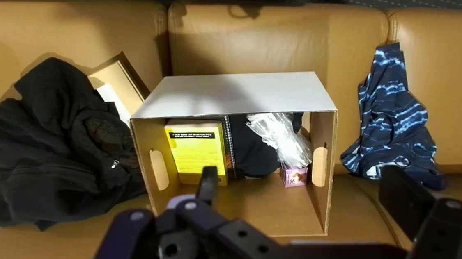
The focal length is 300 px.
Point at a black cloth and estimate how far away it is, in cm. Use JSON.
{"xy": [63, 155], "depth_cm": 70.3}
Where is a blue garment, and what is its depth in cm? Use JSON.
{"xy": [403, 131], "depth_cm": 84.1}
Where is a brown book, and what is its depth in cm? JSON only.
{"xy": [117, 84], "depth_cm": 74.2}
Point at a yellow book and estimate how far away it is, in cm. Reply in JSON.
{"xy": [196, 155], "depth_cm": 80.0}
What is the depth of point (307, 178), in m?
0.84
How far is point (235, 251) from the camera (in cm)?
8.4
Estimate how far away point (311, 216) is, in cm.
73.1
